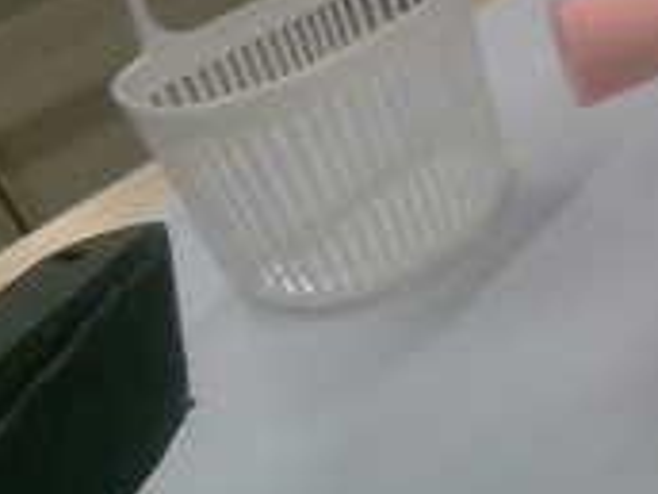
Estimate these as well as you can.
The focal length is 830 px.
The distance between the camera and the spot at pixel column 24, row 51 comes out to 145.9 cm.
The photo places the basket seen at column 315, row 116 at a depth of 26.4 cm.
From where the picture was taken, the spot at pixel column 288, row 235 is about 29.3 cm away.
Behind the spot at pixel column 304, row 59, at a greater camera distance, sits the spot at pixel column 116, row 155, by 125.2 cm.
